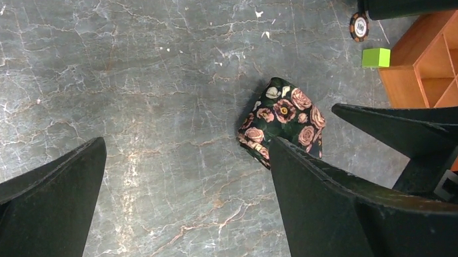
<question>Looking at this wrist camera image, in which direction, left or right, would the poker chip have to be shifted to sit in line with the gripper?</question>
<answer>left</answer>
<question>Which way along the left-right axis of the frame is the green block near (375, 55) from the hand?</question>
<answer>right</answer>
